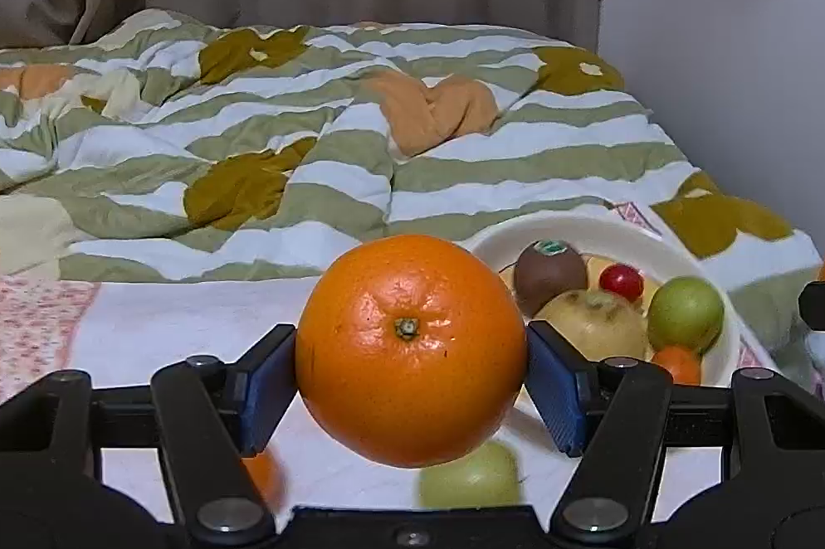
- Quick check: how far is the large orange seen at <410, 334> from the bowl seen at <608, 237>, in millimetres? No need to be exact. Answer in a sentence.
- Going straight from the large orange seen at <410, 334> to the bowl seen at <608, 237> covers 367 mm.
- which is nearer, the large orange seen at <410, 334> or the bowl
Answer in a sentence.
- The large orange seen at <410, 334> and the bowl differ in depth, and the closer of them is the large orange.
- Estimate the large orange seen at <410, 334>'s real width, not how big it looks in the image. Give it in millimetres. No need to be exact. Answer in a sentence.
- The large orange seen at <410, 334> is approximately 51 mm in width.
